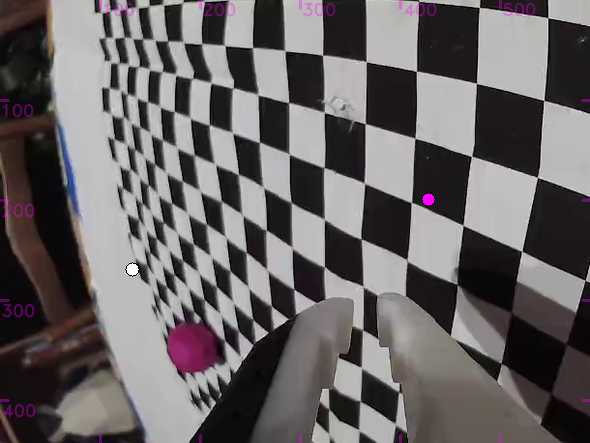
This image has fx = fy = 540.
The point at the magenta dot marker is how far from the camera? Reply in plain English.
150 millimetres, roughly.
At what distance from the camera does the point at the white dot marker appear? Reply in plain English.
Somewhere near 440 millimetres.
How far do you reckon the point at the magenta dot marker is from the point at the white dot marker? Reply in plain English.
Roughly 345 millimetres in a straight line.
